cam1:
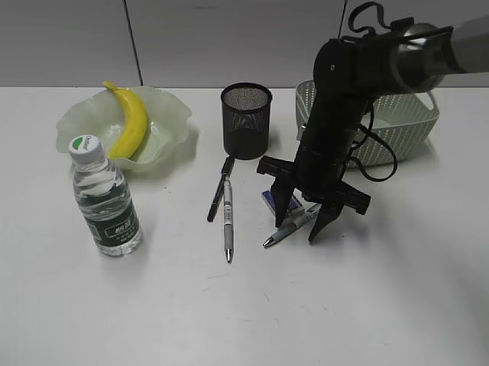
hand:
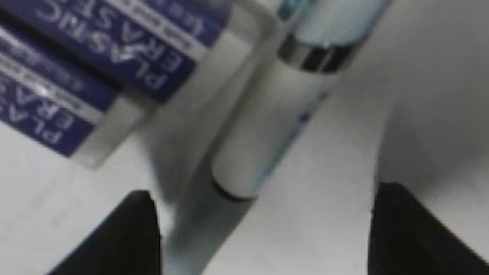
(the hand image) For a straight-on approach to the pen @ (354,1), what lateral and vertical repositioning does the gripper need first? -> Shift it 1.4 centimeters to the right and 5.0 centimeters up.
